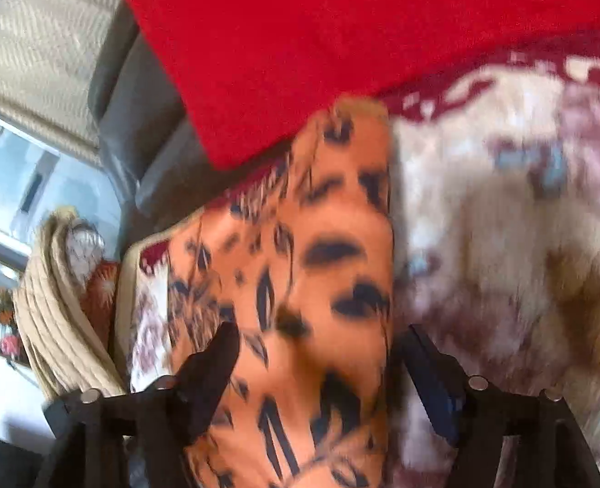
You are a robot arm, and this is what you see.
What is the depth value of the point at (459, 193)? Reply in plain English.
Its depth is about 138 millimeters.
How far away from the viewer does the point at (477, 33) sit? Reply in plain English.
132 millimeters or so.
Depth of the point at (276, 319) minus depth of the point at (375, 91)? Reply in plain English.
Around -74 millimeters, I think.
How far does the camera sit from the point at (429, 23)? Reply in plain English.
Approximately 146 millimeters.
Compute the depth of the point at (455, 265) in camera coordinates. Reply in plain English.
127 millimeters from the camera.
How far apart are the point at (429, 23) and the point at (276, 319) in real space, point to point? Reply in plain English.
Estimated: 229 millimeters.
